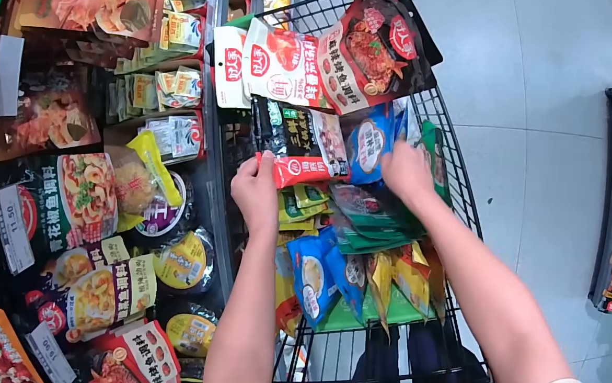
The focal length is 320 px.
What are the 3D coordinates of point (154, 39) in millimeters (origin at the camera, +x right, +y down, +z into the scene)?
(-280, -277, 490)

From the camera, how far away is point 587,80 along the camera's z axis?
1013 mm

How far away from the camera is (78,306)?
0.41 metres

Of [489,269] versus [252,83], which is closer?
[489,269]

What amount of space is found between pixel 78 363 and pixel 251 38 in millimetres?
687

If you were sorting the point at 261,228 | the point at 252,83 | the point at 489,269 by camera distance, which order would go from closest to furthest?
the point at 489,269, the point at 261,228, the point at 252,83

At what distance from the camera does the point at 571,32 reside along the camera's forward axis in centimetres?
98.3

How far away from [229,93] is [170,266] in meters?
0.46

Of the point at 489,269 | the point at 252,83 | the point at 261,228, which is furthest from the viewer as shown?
the point at 252,83

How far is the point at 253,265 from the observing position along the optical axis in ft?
1.41

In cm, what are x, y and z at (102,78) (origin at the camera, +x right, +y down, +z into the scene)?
(-54.4, -30.7, 68.9)

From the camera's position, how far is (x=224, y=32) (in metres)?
0.56

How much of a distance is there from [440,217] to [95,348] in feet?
2.09

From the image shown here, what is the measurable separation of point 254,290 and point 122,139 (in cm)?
57.9

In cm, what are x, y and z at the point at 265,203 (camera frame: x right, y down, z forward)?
(-6.0, 1.7, 46.8)

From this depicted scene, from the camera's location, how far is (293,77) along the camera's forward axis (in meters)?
0.62

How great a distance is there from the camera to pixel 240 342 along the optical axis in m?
0.36

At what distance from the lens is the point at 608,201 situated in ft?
3.14

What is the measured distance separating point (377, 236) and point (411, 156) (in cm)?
15.9

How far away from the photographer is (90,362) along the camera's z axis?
42.4 centimetres

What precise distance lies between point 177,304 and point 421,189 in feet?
2.22

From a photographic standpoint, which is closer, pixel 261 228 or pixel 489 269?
pixel 489 269
